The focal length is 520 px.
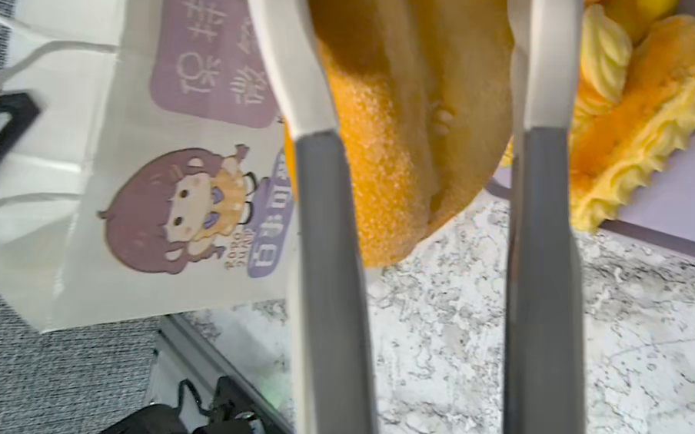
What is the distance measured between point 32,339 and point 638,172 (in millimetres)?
796

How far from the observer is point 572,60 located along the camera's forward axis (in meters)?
0.069

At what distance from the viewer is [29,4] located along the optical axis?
351 mm

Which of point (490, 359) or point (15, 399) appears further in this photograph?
point (15, 399)

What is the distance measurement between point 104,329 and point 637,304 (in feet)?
2.478

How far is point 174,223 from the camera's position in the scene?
0.325 metres

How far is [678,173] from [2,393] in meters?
0.851

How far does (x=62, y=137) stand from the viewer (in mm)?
371

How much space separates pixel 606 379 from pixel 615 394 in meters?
0.010

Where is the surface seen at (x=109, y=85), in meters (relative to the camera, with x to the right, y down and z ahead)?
(-0.118, -0.065, 0.288)

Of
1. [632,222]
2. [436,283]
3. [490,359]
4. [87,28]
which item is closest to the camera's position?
[632,222]

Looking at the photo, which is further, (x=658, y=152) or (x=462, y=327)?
(x=462, y=327)

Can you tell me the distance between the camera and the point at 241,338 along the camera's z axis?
706 mm

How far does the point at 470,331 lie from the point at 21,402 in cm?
66.6

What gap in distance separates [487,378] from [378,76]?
362 millimetres

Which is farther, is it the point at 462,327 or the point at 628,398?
the point at 462,327

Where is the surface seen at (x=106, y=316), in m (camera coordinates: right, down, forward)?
(-0.126, 0.048, 0.322)

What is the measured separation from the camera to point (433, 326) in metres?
0.459

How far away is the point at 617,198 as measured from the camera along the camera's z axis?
0.965 feet

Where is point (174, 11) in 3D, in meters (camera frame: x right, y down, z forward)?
(-0.094, -0.110, 0.304)

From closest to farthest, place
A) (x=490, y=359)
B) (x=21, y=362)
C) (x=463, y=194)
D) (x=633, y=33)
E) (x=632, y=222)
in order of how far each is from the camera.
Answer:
(x=463, y=194)
(x=633, y=33)
(x=632, y=222)
(x=490, y=359)
(x=21, y=362)

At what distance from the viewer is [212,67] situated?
1.053 ft

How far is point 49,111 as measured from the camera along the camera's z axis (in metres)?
0.365
